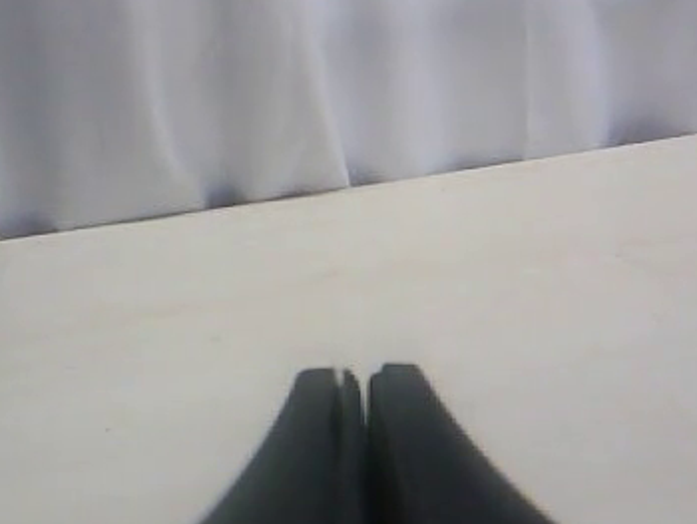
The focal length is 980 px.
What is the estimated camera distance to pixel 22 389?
0.52 m

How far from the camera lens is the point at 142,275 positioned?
621 mm

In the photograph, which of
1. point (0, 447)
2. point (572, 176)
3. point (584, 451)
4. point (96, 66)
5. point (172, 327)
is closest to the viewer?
point (584, 451)

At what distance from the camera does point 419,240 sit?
62.1cm

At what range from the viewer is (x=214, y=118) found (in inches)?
26.07

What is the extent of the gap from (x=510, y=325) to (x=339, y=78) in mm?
236

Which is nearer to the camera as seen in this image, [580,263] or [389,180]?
[580,263]

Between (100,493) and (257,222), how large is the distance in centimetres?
26.7

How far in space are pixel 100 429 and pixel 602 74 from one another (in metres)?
0.43

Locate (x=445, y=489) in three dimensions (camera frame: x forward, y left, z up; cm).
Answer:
(8.7, -0.9, -2.0)

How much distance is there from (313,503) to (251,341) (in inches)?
17.99

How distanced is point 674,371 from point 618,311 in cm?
5.8

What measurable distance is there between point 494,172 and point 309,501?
62.9 cm

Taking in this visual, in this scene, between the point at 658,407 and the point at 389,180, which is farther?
the point at 389,180

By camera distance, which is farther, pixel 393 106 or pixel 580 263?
pixel 393 106

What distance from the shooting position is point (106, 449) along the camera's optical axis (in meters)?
0.47

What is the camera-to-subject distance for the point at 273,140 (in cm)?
67.3

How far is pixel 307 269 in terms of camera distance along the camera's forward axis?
0.60 meters

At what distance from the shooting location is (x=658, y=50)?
0.69 metres

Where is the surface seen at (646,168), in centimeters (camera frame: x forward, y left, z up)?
(67.4, -20.5, 6.5)

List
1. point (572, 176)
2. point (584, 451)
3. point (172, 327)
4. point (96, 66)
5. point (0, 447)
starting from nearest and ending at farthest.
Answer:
point (584, 451), point (0, 447), point (172, 327), point (96, 66), point (572, 176)

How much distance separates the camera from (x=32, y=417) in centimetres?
50.0

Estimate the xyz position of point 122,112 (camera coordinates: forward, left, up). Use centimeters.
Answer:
(64.8, 15.0, 9.9)
